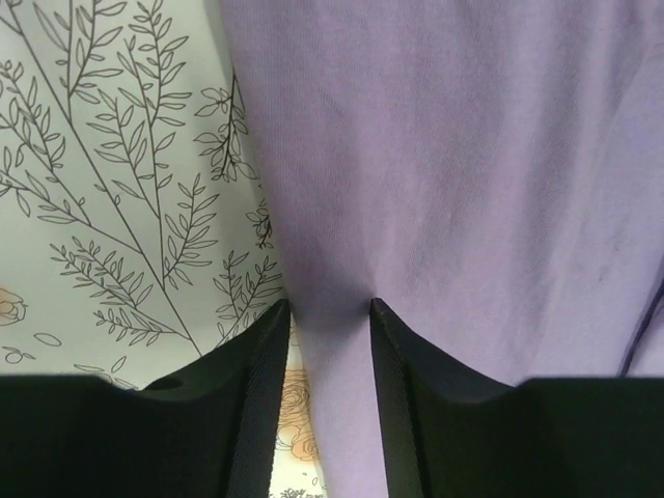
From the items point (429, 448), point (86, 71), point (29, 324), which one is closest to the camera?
point (429, 448)

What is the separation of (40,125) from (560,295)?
0.628 ft

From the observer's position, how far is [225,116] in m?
0.11

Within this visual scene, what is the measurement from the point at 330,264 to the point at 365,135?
0.04m

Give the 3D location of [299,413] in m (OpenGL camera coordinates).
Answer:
(-0.015, -0.074, -0.188)

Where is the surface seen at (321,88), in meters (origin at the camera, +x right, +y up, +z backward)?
(-0.003, 0.044, -0.108)

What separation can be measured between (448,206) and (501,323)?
2.64 inches

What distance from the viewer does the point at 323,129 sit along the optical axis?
113 millimetres

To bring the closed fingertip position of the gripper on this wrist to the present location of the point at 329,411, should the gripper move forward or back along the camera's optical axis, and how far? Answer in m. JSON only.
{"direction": "forward", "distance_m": 0.033}

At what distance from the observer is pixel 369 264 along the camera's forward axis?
140 mm

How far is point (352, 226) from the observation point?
0.13 meters

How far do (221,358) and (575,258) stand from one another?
0.475ft

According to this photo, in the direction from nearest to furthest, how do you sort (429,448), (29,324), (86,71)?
(429,448) < (86,71) < (29,324)

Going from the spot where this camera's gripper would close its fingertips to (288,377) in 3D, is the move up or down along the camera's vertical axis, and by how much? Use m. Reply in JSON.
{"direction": "down", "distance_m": 0.033}

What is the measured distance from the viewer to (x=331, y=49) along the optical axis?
0.10 metres

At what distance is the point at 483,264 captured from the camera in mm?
153

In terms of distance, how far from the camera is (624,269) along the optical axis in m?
0.17

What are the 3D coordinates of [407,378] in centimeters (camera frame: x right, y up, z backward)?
(1.4, -2.4, -7.9)

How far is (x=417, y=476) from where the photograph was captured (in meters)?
0.07

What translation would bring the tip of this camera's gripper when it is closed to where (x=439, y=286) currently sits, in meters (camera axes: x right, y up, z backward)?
(0.042, 0.007, -0.005)

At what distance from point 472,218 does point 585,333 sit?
0.336ft

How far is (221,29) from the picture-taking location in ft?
0.33

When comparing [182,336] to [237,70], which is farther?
[182,336]

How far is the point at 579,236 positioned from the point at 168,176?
5.89 inches

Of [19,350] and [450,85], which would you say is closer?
[450,85]

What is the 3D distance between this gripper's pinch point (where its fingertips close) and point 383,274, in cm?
2.3

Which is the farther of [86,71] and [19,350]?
[19,350]
